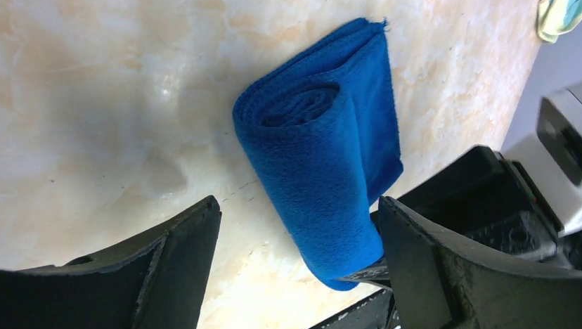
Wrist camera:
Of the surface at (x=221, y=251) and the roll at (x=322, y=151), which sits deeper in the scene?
The surface at (x=221, y=251) is more distant.
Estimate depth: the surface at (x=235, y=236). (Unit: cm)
About 19.6cm.
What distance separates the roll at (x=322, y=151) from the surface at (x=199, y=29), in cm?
About 8.2cm, straight-line.
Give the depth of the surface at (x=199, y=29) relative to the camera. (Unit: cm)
It's 14.0cm away.
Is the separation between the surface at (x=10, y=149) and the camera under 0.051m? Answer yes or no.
no
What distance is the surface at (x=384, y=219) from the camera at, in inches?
Maybe 5.4in.
